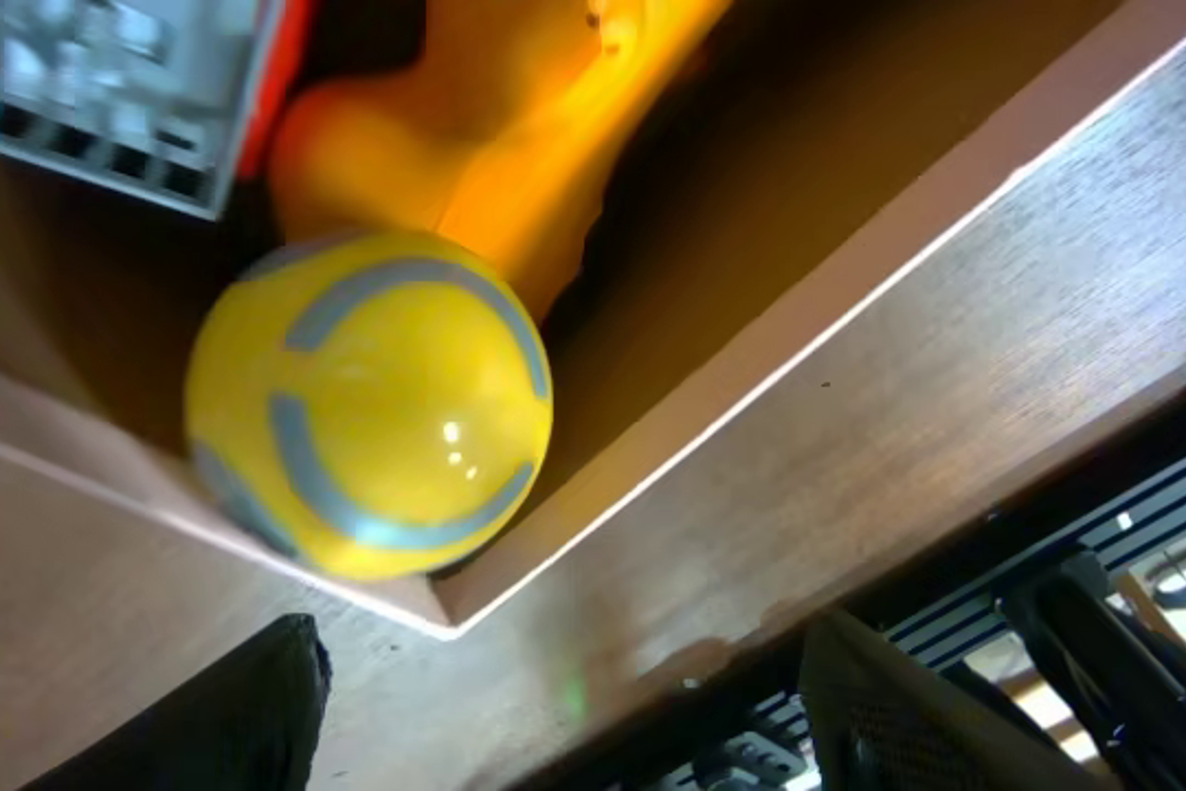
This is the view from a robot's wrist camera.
Question: For the yellow ball to come early in a sideways sweep across the picture, which side should the sweep start on, right or left?
Answer: left

Question: Poking the yellow ball so it moves toward the image's vertical centre line: right or left side?
Answer: left

